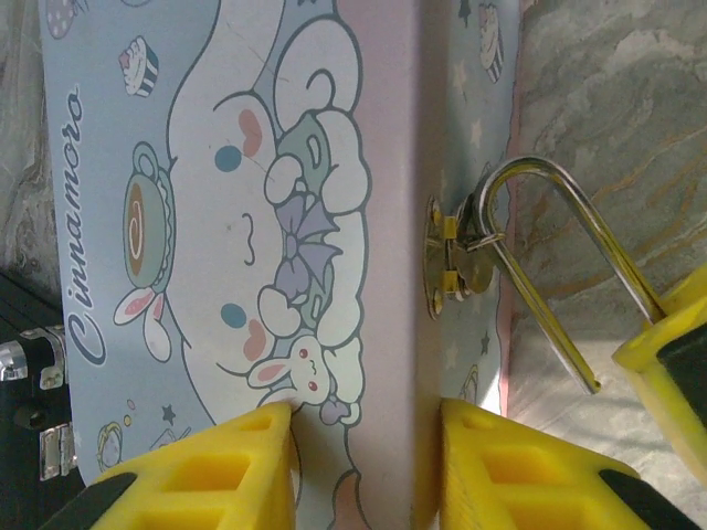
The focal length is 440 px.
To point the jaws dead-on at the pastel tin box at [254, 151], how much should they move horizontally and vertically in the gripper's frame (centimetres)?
2.4 centimetres left, 5.4 centimetres up

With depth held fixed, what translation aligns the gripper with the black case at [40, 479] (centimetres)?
18.2 centimetres left, 14.1 centimetres down

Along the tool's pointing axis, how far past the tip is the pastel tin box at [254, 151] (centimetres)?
around 2.5 centimetres

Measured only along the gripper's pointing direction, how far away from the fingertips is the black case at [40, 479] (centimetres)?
around 9.5 centimetres

